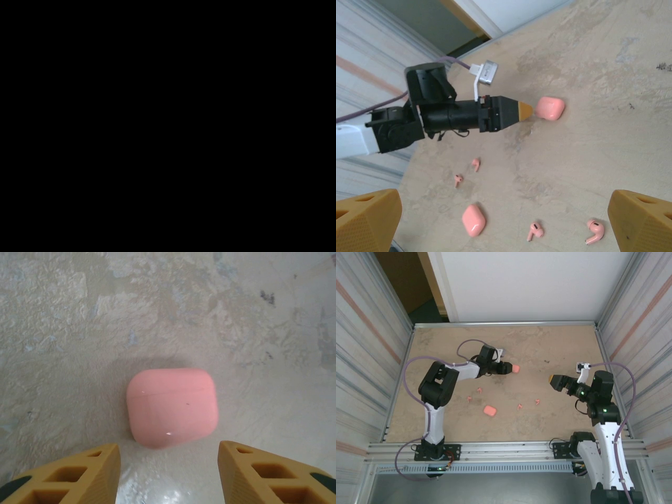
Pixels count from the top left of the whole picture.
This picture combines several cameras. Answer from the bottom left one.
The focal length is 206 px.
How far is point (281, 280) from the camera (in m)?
0.265
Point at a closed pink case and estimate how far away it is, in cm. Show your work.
Location: (172, 407)
Edge pixels: (167, 368), (177, 443)
Size in the image = sqrt((177 - 167)**2 + (443 - 368)**2) = 76 px
True size ~ 4.2 cm
Distance from the camera = focal length * true size / size in the image = 206 * 4.2 / 76 = 11.4 cm
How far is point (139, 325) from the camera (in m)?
0.133
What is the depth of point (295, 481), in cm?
6.2
